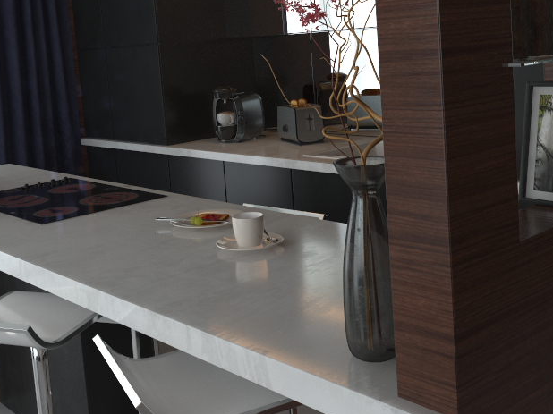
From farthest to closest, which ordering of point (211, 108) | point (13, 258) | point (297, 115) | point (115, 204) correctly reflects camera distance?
1. point (211, 108)
2. point (297, 115)
3. point (115, 204)
4. point (13, 258)

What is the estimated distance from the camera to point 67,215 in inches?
106

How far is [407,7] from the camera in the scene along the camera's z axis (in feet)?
3.54

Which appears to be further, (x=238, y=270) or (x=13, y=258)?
(x=13, y=258)

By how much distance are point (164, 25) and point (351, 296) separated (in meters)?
1.78

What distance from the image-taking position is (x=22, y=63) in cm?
478

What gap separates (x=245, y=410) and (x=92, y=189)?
6.02 feet

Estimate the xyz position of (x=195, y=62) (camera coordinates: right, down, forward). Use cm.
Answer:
(-46, -82, 439)

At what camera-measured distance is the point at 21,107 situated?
4.71m

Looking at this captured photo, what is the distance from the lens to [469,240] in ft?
3.75

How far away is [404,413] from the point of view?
1.20 m

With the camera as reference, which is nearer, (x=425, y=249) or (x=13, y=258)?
(x=425, y=249)

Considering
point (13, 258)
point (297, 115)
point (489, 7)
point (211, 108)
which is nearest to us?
point (489, 7)

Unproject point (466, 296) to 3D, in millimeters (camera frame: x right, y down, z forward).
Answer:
(269, 125, 1152)

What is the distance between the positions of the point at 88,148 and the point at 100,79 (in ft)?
1.67

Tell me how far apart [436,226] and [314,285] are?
0.70 meters

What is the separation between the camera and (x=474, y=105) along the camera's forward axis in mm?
1121

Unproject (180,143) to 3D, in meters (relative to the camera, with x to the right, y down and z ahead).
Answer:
(-0.54, -0.35, 4.38)

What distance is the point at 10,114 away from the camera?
4.75 metres

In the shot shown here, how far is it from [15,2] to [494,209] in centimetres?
411

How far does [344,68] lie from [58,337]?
260 cm

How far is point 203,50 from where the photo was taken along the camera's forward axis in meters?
4.41
